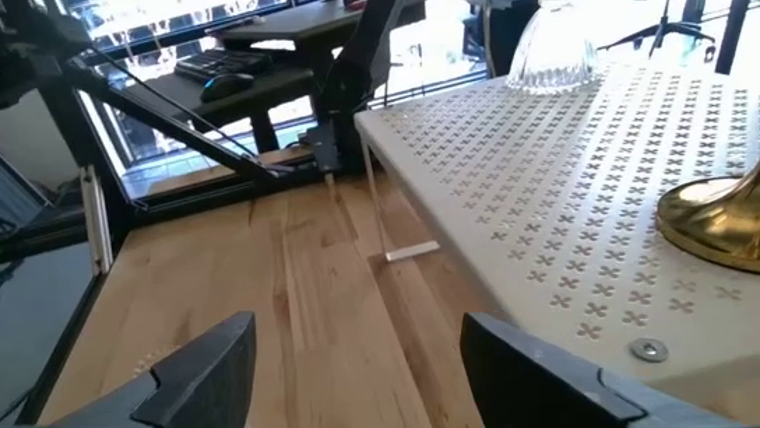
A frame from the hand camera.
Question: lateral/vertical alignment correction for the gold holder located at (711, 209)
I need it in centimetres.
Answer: 13.8cm right; 1.0cm up

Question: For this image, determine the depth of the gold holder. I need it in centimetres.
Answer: 17.1cm

